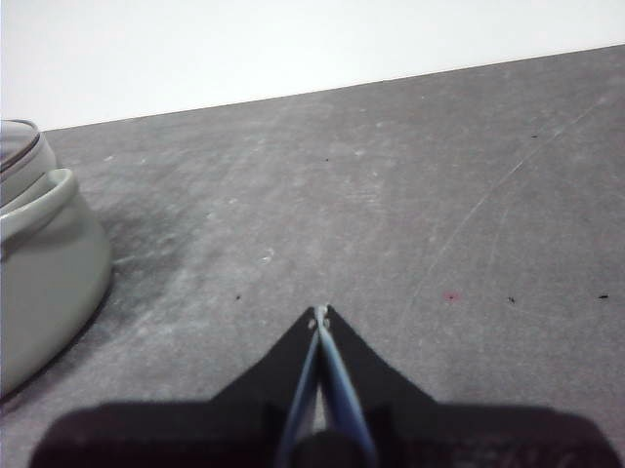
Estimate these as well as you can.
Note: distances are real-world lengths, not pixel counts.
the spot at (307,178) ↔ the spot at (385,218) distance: 5.1 in.
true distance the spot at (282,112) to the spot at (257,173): 8.3 in.
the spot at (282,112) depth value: 27.6 in.
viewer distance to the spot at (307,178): 19.2 in.
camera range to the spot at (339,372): 3.6 in.
